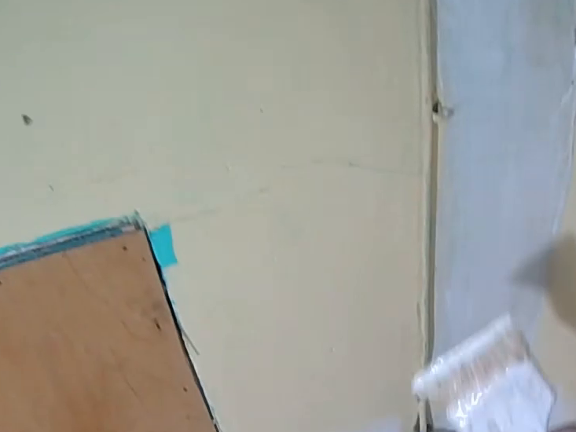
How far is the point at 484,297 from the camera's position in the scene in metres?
0.51

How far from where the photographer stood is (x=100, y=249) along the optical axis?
0.38 meters

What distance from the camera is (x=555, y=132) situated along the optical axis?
429 millimetres

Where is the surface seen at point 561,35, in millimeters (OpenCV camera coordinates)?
(253, -187, 391)

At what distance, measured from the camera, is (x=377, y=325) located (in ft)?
1.56

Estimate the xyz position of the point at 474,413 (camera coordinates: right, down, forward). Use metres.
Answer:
(0.129, 0.134, 0.297)

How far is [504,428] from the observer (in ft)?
0.94

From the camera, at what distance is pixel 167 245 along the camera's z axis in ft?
1.29

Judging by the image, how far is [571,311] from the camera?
468 millimetres

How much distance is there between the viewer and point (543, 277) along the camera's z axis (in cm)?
50.4

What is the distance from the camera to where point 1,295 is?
374 mm
